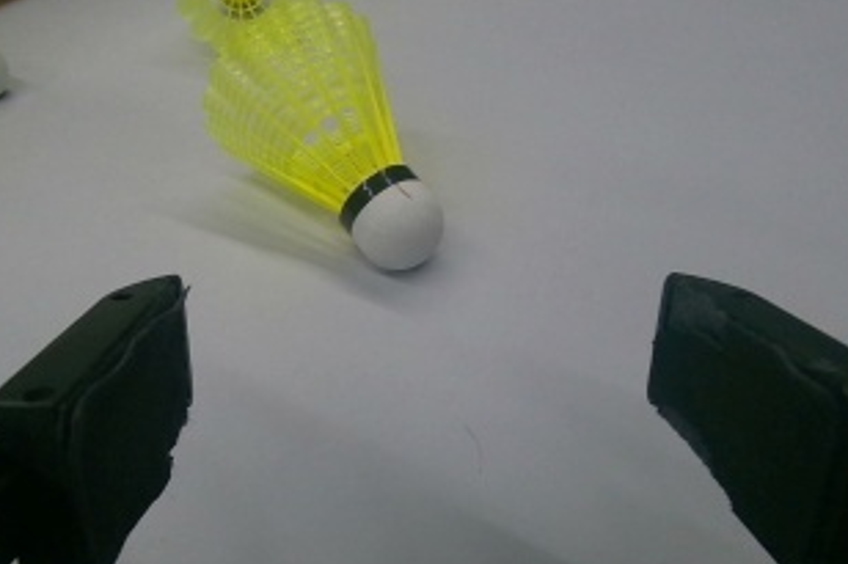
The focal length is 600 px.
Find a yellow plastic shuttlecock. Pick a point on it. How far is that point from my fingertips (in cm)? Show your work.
Where the fingertips would meet: pixel (415, 301), depth ≈ 11.2 cm
Yellow plastic shuttlecock: pixel (298, 103), depth ≈ 17.4 cm
Forward = object depth - fingertip depth = 17.4 - 11.2 = 6.2 cm
Right of the fingertips ≈ -2.9 cm
Down from the fingertips ≈ -5.4 cm
Distance = sqrt(forward^2 + right^2 + down^2) = sqrt(6.2^2 + (-2.9)^2 + (-5.4)^2) = 8.7 cm
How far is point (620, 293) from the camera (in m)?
0.169
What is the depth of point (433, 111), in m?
0.245
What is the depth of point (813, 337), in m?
0.073
